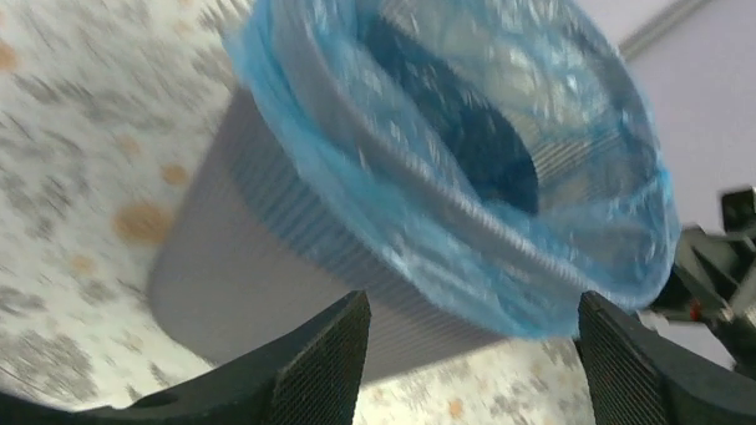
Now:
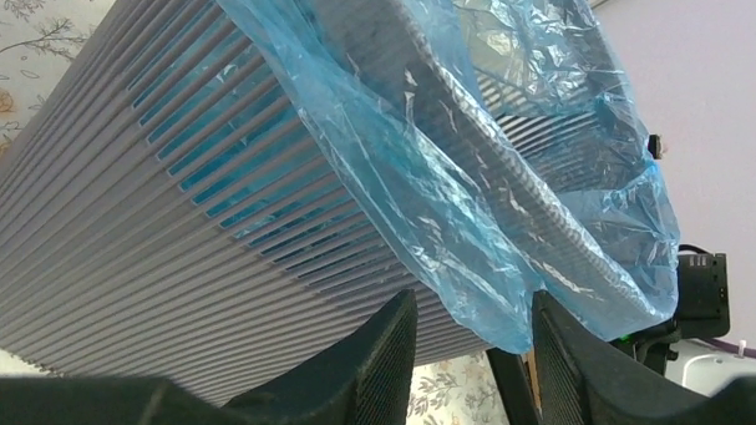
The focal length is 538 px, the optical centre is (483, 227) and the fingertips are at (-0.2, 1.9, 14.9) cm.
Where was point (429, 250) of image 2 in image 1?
[398, 251]
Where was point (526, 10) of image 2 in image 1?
[543, 55]
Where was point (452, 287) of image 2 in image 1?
[426, 279]
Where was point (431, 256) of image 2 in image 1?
[400, 255]
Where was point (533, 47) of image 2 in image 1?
[554, 85]
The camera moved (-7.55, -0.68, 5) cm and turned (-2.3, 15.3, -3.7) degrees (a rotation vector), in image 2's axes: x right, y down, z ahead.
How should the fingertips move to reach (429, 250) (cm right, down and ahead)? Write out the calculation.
Same point in image 1: (398, 251)
Lens distortion: small
Without the rotation = (398, 251) rotated by (2.3, -15.3, 3.7) degrees = (240, 219)
Disparity in x = 240 - 429 = -189 px
Pixels from centre = 240 - 483 = -243 px
Depth = (focal length · move right - pixels from centre · move ahead) / disparity = (538 · (-7.55) - (-243) · 5) / (-189) = (-4061.9 - (-1215)) / (-189) = -2846.9 / (-189) = 15.1 cm
Right of the camera = (x - centre x) · depth / focal length = (429 - 483) · 15.1 / 538 = -1.5 cm
Down from the camera = (y - centre y) · depth / focal length = (250 - 227) · 15.1 / 538 = 0.6 cm
Offset = (right, down, depth) - fingertips = (-1.5, 0.6, 15.1) - (-0.2, 1.9, 14.9) = (-1.3, -1.3, 0.2) cm
Between the fingers? maybe
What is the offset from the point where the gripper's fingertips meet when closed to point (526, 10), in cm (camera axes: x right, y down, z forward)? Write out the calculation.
Same point in image 1: (543, 55)
Lens distortion: small
Without the rotation = (543, 55) rotated by (2.3, -15.3, 3.7) degrees = (410, 30)
Disparity in x = 410 - 526 = -116 px
Pixels from centre = 410 - 483 = -73 px
Depth = (focal length · move right - pixels from centre · move ahead) / disparity = (538 · (-7.55) - (-73) · 5) / (-116) = (-4061.9 - (-365)) / (-116) = -3696.9 / (-116) = 31.9 cm
Right of the camera = (x - centre x) · depth / focal length = (526 - 483) · 31.9 / 538 = 2.5 cm
Down from the camera = (y - centre y) · depth / focal length = (10 - 227) · 31.9 / 538 = -12.9 cm
Offset = (right, down, depth) - fingertips = (2.5, -12.9, 31.9) - (-0.2, 1.9, 14.9) = (2.7, -14.8, 17.0) cm
Between the fingers? no
